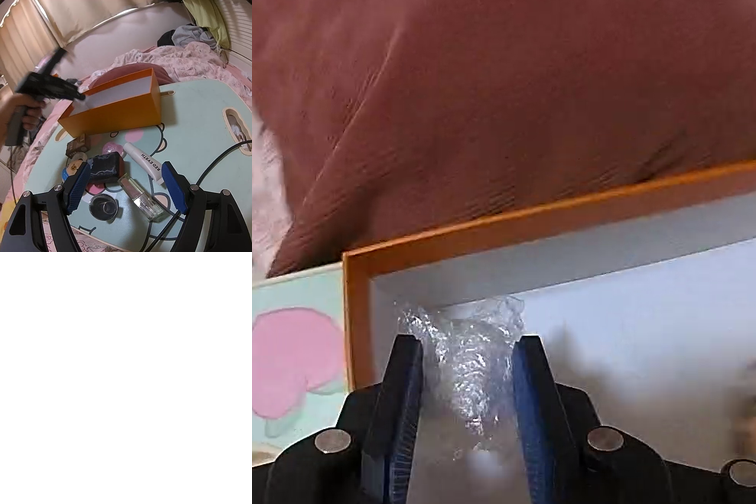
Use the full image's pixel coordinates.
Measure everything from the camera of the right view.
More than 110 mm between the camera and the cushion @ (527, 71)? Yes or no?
yes
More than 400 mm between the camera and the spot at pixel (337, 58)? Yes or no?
no
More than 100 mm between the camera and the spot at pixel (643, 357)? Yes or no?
yes
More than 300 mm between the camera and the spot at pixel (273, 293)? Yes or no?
no
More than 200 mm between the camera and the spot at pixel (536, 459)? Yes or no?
no
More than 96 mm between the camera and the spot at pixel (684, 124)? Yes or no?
yes
